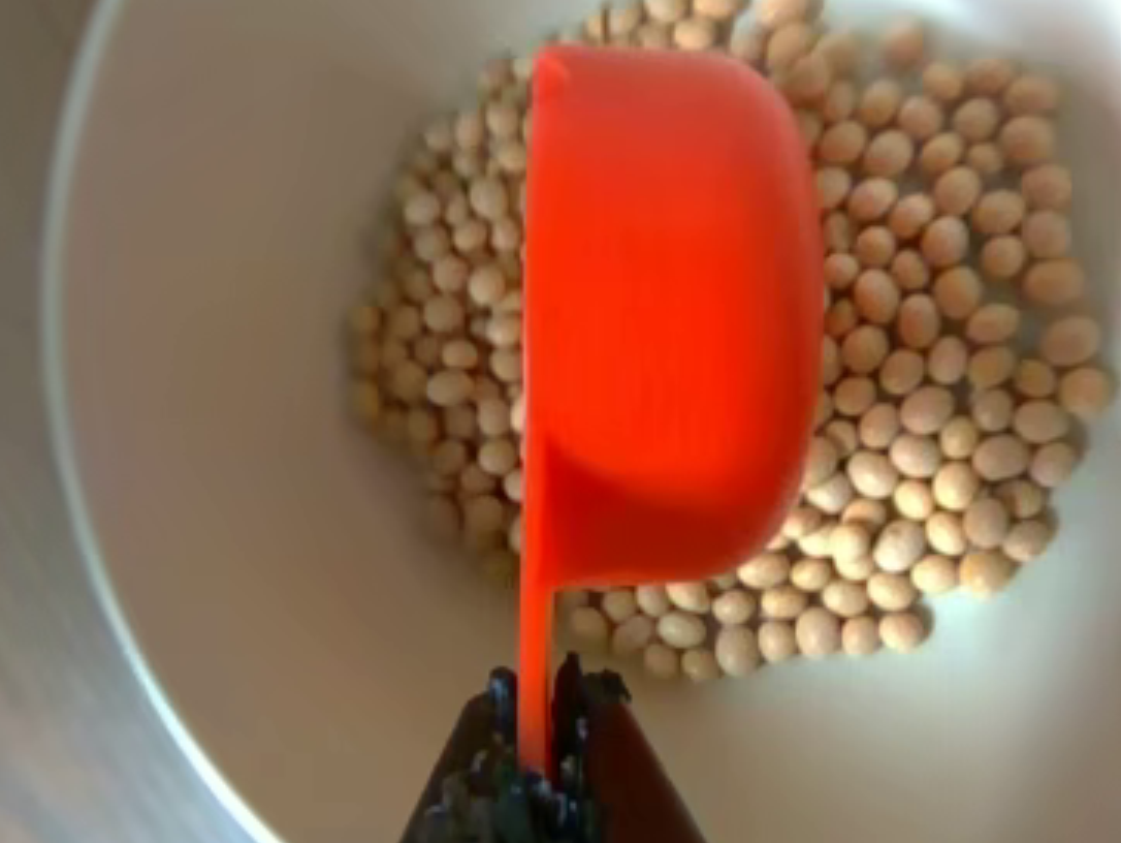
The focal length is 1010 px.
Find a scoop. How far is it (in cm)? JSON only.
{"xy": [673, 237], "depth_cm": 9.7}
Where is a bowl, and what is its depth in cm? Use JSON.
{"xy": [1054, 794], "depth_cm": 11.4}
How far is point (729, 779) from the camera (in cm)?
14.7
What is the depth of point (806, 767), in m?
0.143
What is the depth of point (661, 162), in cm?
10.0
